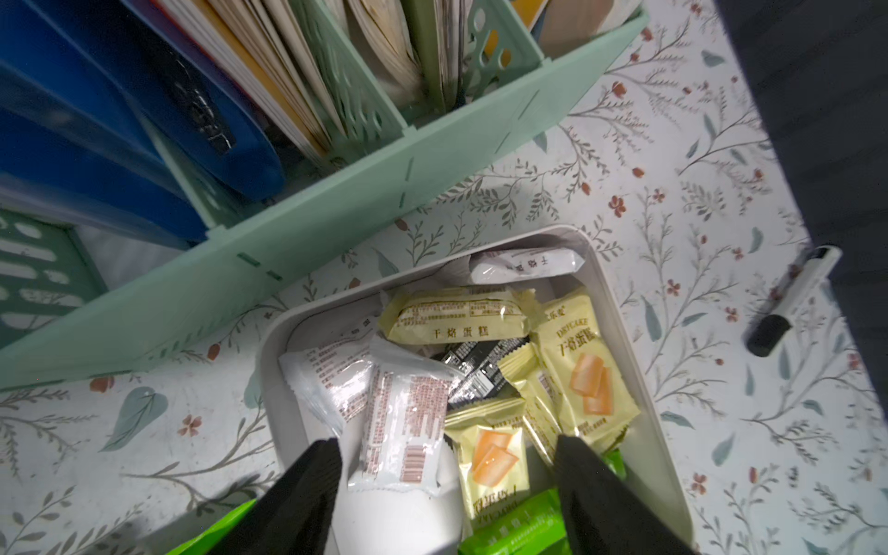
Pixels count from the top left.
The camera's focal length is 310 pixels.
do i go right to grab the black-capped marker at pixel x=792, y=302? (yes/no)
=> yes
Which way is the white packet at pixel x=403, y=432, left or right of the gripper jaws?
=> left
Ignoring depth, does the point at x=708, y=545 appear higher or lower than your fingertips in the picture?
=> lower
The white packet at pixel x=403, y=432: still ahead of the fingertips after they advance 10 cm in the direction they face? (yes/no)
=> no
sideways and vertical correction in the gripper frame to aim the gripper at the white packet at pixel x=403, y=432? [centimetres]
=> left: 2.2 cm and down: 6.2 cm
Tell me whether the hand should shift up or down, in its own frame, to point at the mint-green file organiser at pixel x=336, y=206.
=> up
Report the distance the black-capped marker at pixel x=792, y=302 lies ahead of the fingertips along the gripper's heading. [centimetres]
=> 17.0 cm
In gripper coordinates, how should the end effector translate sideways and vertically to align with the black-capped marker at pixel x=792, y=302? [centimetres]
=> right: 30.6 cm and down: 5.2 cm
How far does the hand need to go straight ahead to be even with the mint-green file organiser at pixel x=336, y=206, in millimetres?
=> 70 mm
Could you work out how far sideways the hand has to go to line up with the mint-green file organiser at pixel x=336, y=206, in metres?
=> left: 0.046 m
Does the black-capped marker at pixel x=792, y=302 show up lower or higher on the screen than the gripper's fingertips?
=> higher
